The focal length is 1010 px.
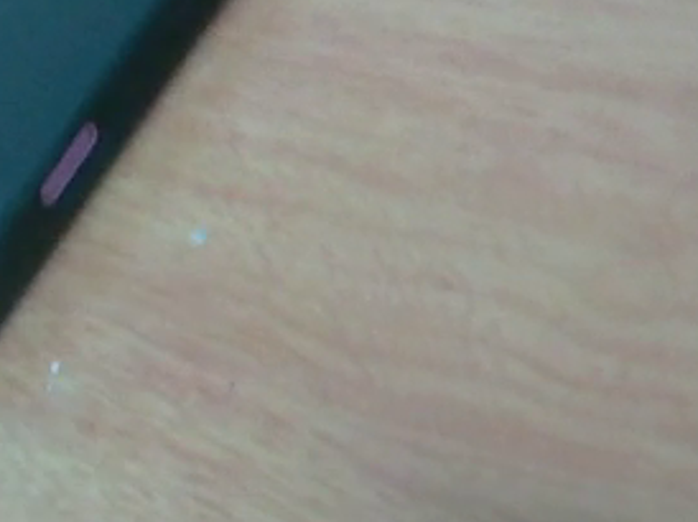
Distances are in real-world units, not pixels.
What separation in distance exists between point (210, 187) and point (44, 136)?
0.039 m

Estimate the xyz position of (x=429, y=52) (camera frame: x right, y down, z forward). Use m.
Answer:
(0.016, -0.040, 0.198)

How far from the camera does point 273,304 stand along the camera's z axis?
7.37 inches

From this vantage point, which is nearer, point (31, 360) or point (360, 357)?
point (360, 357)

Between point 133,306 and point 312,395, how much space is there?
4.7 centimetres

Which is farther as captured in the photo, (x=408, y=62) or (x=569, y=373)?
(x=408, y=62)

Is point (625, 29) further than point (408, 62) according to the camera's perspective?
No

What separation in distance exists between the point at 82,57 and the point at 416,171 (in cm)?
8.5

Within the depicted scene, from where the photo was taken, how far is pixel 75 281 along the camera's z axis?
0.701ft

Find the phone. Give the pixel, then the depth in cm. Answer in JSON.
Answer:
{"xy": [24, 105], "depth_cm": 23.0}

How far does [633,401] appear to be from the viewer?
0.146 metres

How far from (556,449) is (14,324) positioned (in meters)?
0.120

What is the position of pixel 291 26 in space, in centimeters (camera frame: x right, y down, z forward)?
(-1.1, -4.8, 21.9)

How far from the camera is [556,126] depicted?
17.6 centimetres

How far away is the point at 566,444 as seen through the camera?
148 mm

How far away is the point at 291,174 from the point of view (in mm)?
200

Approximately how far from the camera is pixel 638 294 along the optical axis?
0.154 meters

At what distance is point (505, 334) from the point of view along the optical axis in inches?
6.37
